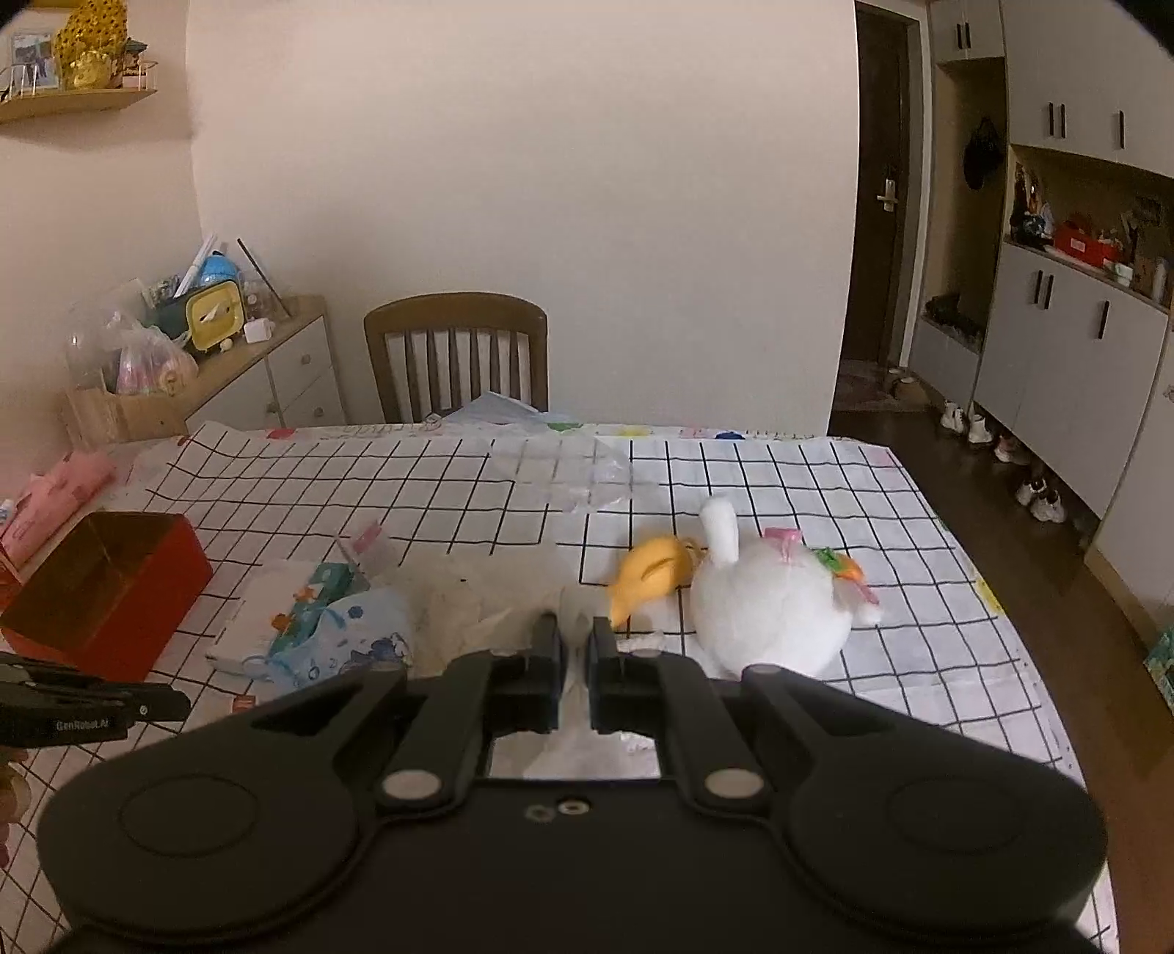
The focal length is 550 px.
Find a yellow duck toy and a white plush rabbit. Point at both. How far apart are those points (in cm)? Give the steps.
Yellow duck toy: pixel (662, 564), depth ≈ 39.5 cm
White plush rabbit: pixel (768, 601), depth ≈ 29.7 cm
Gap across the image ≈ 4.9 cm
Depth gap = 39.5 - 29.7 = 9.8 cm
Total distance = sqrt(gap across the image^2 + depth gap^2) = sqrt(4.9^2 + 9.8^2) = 11.0 cm
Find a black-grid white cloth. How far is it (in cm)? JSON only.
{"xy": [947, 660], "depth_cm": 32.3}
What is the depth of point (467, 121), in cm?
96.6
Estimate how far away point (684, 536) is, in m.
0.463
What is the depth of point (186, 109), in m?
0.840
